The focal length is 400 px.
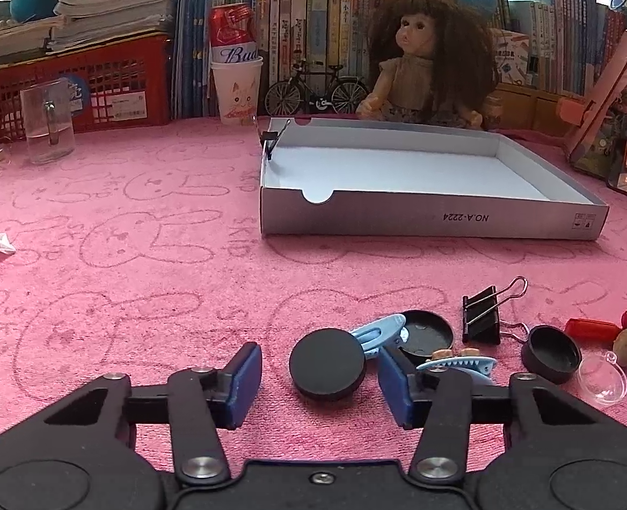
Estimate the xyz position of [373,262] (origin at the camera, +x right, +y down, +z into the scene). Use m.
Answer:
(0.038, 0.005, 0.256)

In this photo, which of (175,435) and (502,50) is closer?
(175,435)

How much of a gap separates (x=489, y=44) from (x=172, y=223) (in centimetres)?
48.4

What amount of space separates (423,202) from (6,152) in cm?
61.0

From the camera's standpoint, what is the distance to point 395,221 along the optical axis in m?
0.277

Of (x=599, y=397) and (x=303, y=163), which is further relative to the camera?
(x=303, y=163)

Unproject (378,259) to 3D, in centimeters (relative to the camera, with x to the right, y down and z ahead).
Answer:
(4.2, 0.3, 25.8)

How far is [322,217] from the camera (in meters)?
0.272

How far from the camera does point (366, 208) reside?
26.9 centimetres

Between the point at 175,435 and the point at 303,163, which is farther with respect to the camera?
the point at 303,163

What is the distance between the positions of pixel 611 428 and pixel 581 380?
140 mm

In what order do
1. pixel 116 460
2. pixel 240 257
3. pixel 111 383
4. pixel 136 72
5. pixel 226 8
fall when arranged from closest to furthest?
1. pixel 116 460
2. pixel 111 383
3. pixel 240 257
4. pixel 226 8
5. pixel 136 72

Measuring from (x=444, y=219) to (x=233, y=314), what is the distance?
0.536 ft

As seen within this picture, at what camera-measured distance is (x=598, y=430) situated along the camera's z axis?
2.32 inches

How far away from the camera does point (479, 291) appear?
234 millimetres

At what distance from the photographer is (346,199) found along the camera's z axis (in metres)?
0.265

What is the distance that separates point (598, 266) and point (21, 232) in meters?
0.478

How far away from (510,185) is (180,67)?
51.1 centimetres

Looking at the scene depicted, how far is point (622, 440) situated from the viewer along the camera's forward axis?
0.054 meters

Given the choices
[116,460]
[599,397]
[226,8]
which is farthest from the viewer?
[226,8]

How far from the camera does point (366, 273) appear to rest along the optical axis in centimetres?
24.5

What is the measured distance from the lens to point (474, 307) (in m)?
0.207

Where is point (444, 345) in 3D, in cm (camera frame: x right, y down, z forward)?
(6.5, 4.5, 18.8)
